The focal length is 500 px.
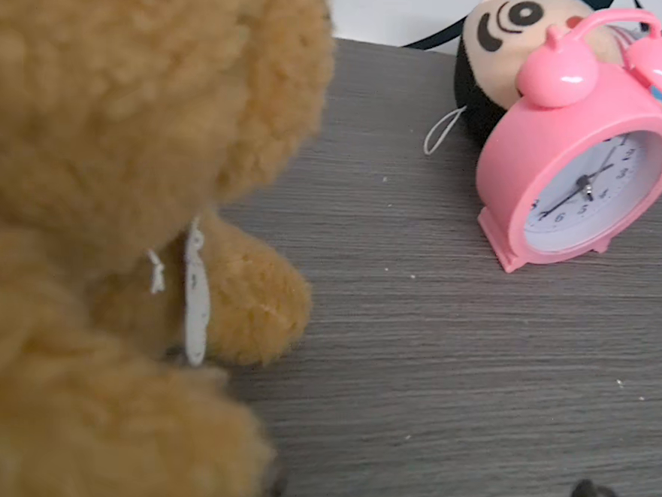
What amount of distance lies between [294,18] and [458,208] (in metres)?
0.214

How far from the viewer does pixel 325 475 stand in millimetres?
205

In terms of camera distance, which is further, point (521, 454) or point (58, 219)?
point (521, 454)

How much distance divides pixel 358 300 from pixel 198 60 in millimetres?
182

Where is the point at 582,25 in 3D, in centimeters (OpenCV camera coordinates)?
(11.3, -9.4, 20.7)

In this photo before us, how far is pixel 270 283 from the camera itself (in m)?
0.215

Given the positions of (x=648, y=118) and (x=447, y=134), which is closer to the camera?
(x=648, y=118)

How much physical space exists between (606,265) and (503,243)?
0.250ft

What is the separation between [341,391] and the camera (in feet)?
0.745

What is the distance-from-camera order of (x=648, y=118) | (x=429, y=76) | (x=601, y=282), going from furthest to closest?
1. (x=429, y=76)
2. (x=601, y=282)
3. (x=648, y=118)

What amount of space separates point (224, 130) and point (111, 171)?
0.075 ft

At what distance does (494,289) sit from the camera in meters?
0.269

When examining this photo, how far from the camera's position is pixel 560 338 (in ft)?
0.826

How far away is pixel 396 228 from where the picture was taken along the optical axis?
0.289 m

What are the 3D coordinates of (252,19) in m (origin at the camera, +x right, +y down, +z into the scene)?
(-0.014, -0.042, 0.101)

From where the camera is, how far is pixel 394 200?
30.3cm

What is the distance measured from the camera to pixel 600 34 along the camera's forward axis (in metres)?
0.216

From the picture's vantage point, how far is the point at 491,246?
0.286 meters

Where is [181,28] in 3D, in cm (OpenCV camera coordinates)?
(-2.2, -3.2, 8.3)

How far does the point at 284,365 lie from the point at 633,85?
0.202 metres

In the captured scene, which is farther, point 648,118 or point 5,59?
point 648,118

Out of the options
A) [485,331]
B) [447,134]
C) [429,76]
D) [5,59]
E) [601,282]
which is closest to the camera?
[5,59]

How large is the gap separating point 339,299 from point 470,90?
0.512ft
